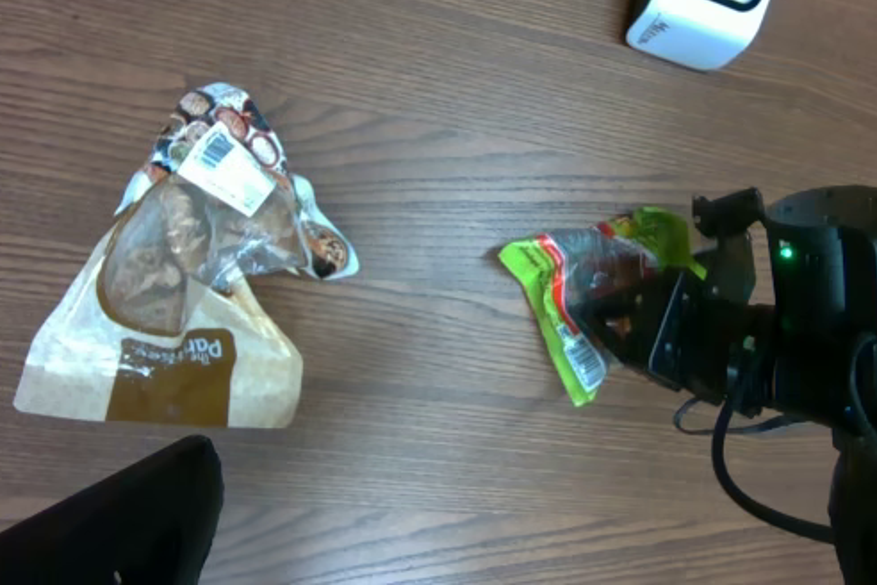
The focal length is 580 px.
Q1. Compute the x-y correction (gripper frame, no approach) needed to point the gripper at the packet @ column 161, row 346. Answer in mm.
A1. 215 millimetres left; 124 millimetres down

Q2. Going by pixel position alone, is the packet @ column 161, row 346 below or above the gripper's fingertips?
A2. above

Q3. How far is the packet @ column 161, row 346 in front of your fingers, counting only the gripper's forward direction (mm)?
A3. approximately 218 millimetres

